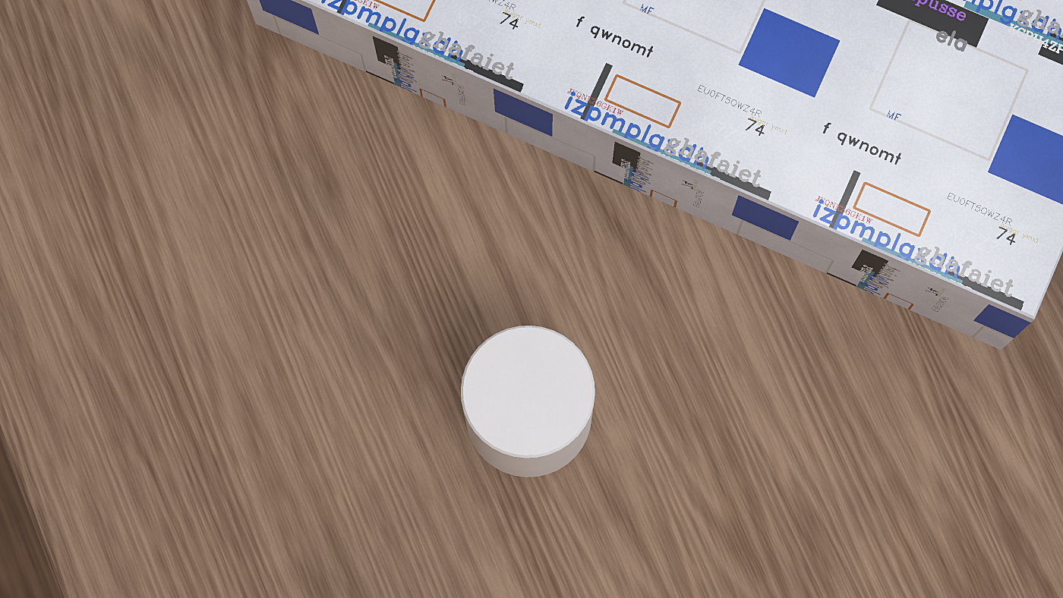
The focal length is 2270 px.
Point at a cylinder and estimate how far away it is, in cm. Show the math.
Position in the image: (528, 401)
Endpoints: (462, 401), (594, 401)
Size in the image = 594 - 462 = 132 px
True size ≈ 4.4 cm
Depth = focal length * true size / size in the image = 2270 * 4.4 / 132 = 75.7 cm
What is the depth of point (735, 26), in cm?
77.4
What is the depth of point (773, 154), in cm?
76.4
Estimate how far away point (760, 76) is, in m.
0.77
